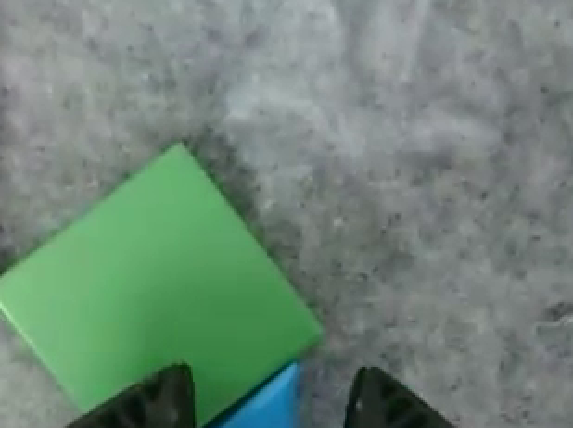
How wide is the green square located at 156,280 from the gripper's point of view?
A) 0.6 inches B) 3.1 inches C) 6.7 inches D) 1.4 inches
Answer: D
